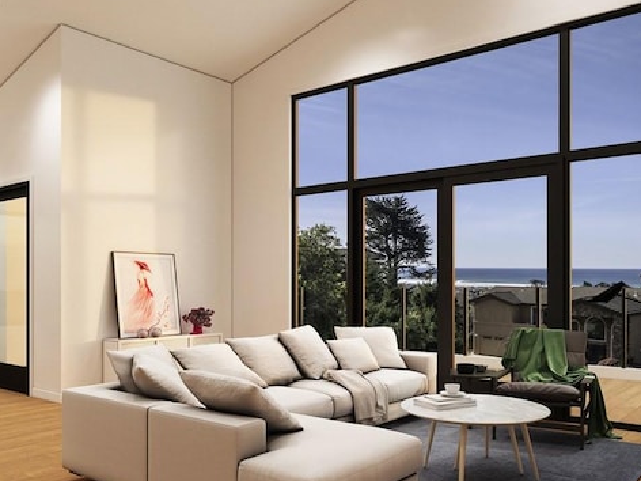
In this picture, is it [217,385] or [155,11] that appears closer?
[217,385]

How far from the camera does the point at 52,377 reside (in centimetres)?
636

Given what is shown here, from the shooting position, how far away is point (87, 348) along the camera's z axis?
6.44m

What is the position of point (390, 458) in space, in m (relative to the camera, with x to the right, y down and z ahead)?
(0.33, 1.01, 2.97)

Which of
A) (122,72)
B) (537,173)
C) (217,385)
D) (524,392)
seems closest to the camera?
(217,385)

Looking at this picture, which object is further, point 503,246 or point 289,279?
point 289,279

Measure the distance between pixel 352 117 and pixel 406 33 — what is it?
1037mm

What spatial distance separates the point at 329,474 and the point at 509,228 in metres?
3.80

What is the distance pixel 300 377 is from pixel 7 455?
6.94 feet

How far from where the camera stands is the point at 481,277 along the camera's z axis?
608cm

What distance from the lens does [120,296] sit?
6.66 metres

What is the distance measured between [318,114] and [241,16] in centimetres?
136

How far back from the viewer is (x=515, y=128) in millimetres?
5939

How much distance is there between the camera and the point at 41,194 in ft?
21.8

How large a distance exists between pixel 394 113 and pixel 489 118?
1.09 m

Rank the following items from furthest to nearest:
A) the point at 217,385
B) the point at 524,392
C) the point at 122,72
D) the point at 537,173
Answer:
the point at 122,72, the point at 537,173, the point at 524,392, the point at 217,385

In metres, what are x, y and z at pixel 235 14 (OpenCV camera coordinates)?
(-0.87, -2.31, 6.73)

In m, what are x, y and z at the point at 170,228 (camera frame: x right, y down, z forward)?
(-1.70, -0.13, 7.36)

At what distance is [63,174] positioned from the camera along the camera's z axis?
250 inches

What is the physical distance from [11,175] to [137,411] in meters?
4.77

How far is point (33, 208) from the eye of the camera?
6.74 metres

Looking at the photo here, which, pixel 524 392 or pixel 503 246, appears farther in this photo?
pixel 503 246

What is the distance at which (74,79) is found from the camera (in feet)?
21.2
